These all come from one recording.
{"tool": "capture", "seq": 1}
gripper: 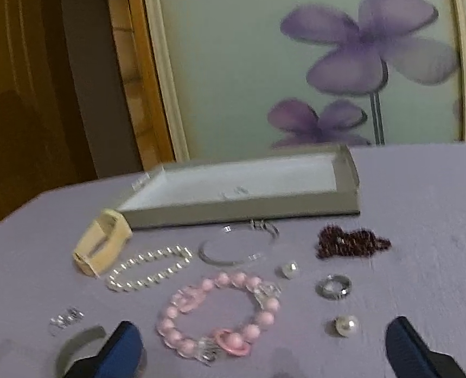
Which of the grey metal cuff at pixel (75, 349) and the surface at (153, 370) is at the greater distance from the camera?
The grey metal cuff at pixel (75, 349).
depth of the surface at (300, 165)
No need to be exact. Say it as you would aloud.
Nineteen inches.
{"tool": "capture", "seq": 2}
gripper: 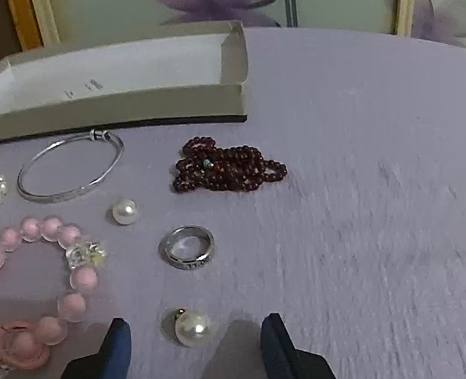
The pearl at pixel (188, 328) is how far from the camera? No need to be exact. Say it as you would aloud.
Five inches.
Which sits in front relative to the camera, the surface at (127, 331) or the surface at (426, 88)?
The surface at (127, 331).
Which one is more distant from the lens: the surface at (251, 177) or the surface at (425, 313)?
The surface at (251, 177).
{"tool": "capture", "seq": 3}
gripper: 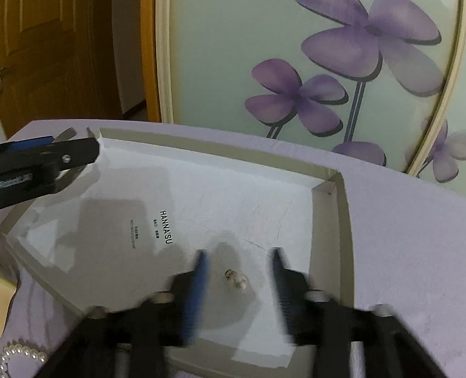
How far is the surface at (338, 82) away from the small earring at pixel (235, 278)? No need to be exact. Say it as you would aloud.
Twenty-two inches.
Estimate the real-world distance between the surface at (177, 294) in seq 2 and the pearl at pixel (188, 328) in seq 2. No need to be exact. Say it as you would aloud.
One inch.
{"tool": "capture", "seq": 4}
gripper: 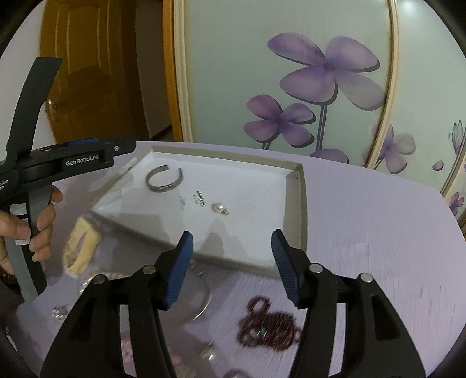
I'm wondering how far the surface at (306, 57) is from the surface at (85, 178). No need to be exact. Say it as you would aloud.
Twenty-nine inches.
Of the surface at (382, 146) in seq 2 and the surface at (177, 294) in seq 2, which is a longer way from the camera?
The surface at (382, 146) in seq 2.
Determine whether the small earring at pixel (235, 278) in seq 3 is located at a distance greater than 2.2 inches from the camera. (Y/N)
Y.
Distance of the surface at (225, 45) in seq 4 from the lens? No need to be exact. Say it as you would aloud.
Nineteen inches.
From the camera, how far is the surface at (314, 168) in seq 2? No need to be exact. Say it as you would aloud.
Eight inches.
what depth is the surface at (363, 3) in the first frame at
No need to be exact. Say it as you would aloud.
Twenty-eight inches.
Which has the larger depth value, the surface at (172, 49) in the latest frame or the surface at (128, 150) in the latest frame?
The surface at (172, 49) in the latest frame.
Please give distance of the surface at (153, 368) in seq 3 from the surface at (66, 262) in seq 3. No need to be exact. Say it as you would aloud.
Six inches.
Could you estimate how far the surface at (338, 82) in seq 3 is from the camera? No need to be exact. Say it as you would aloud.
Nineteen inches.
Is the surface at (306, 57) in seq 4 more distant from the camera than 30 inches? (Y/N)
N.
